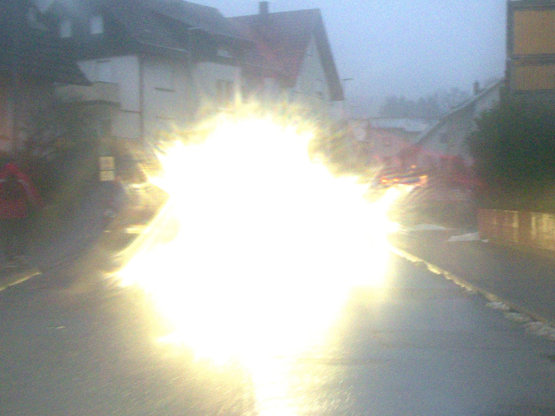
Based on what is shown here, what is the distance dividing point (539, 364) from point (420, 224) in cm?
2619

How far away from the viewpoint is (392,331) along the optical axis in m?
12.7

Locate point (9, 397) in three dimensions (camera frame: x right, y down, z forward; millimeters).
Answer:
(-1856, 1305, 8660)

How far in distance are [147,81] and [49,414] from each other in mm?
55134

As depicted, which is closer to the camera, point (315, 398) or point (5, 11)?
point (315, 398)

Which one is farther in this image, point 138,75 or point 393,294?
point 138,75

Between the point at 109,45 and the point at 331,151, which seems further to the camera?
the point at 331,151

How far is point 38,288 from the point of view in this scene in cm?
1721

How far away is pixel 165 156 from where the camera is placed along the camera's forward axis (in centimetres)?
6343

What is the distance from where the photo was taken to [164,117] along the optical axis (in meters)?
63.3

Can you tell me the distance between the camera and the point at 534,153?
2411 cm

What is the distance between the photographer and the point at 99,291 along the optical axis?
17109mm

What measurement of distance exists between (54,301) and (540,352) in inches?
262

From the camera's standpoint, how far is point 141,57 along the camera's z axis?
62.7 metres

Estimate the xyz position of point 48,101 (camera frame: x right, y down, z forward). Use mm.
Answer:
(-6299, -2894, 34307)

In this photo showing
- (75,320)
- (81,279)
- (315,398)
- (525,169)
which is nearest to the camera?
(315,398)

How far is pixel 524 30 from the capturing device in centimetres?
3658

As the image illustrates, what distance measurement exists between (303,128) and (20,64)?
142ft

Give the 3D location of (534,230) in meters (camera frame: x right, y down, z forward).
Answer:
(5.04, 0.45, 24.39)

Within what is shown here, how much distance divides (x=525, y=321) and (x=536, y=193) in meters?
10.8

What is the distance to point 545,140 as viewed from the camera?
2379 centimetres

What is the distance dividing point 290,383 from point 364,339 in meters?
2.68

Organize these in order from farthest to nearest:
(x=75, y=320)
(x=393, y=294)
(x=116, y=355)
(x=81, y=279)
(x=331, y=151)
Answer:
1. (x=331, y=151)
2. (x=81, y=279)
3. (x=393, y=294)
4. (x=75, y=320)
5. (x=116, y=355)
